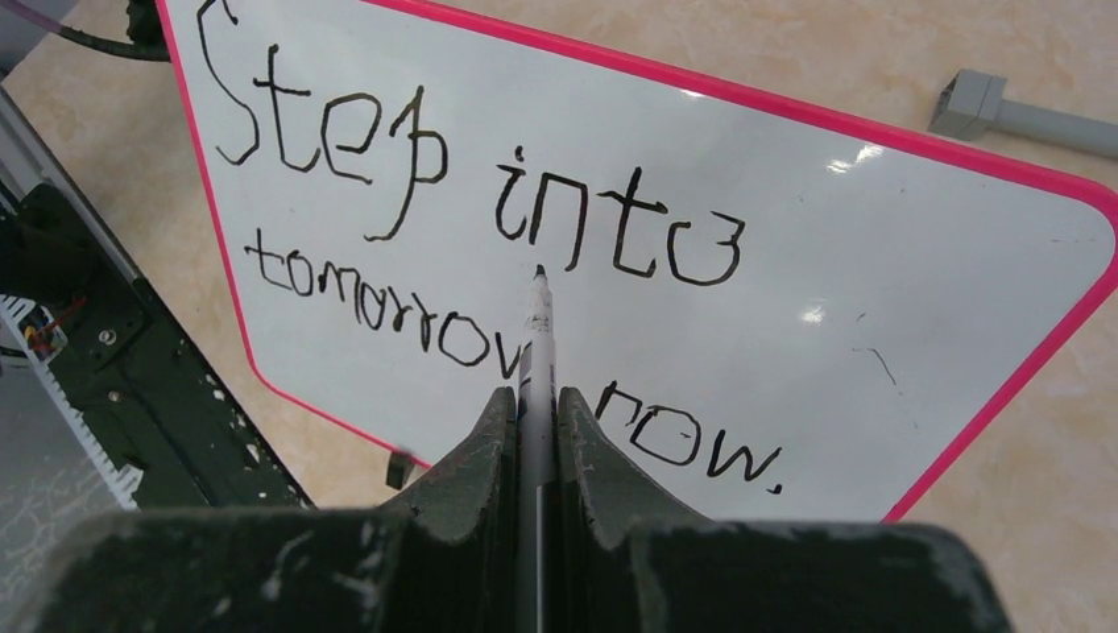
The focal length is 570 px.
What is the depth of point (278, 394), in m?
0.443
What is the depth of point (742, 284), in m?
0.236
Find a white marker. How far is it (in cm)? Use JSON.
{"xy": [537, 355], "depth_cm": 15.4}
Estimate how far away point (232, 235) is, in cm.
36.0
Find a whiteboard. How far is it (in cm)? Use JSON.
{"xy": [824, 276], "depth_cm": 22.0}
